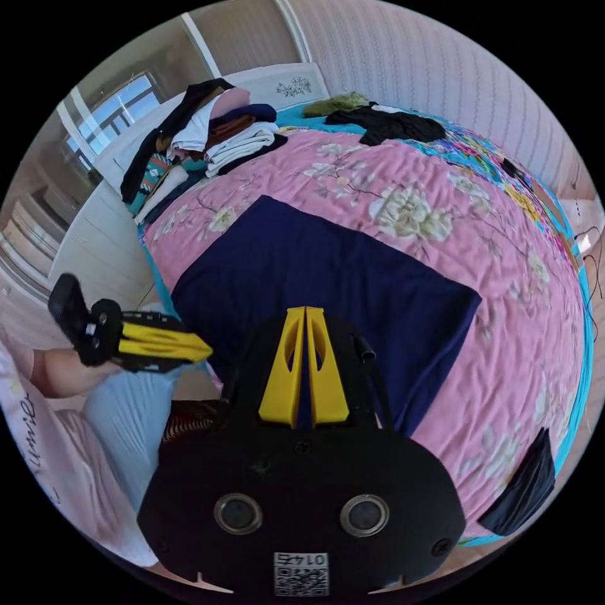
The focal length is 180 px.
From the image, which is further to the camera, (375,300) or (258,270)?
(258,270)

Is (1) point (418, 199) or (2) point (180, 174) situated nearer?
(1) point (418, 199)

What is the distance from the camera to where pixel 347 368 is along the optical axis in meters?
0.075

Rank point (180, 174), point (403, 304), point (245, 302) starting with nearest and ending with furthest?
point (403, 304) < point (245, 302) < point (180, 174)

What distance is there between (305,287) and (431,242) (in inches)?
9.60

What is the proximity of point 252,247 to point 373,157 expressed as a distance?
442 millimetres

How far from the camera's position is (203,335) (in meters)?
0.288

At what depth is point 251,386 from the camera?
0.222 ft

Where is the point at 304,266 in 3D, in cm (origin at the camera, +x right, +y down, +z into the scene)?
(0.1, -7.0, 28.4)

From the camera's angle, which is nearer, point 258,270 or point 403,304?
point 403,304

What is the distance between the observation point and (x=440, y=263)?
0.779 feet

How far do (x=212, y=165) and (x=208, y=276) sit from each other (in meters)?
0.548

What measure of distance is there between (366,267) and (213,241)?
34.1 cm

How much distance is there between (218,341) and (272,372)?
24.3 cm

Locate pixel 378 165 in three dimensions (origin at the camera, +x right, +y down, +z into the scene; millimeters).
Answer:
(204, -390, 361)

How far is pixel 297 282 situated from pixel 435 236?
276 millimetres

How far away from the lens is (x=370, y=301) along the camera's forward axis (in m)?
0.239

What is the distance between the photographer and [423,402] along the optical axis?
17.1cm

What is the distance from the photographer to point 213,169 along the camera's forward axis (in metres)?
0.511

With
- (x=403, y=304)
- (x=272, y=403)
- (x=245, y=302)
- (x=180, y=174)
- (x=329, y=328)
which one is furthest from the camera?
(x=180, y=174)

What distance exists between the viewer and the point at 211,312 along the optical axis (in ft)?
0.966

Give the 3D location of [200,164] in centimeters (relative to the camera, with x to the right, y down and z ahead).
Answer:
(-50.5, -70.0, 59.7)

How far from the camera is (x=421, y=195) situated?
303mm
